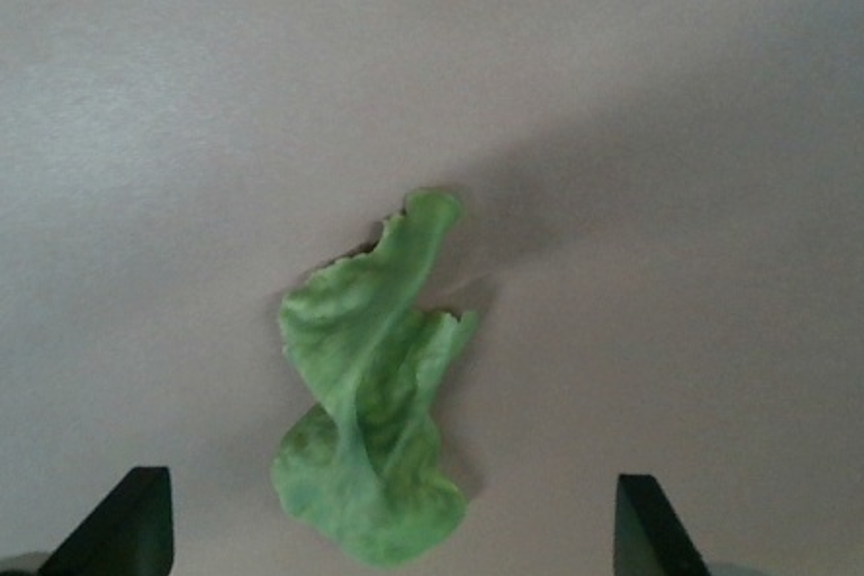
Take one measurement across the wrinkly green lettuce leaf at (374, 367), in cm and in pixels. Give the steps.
Actual size ~ 10.8 cm
Endpoints: (367, 563), (380, 240)
Apparent size = sqrt((380 - 367)**2 + (563 - 240)**2) = 323 px
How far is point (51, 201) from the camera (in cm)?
24.3
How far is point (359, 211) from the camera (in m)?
0.25
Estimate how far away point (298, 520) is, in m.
0.26
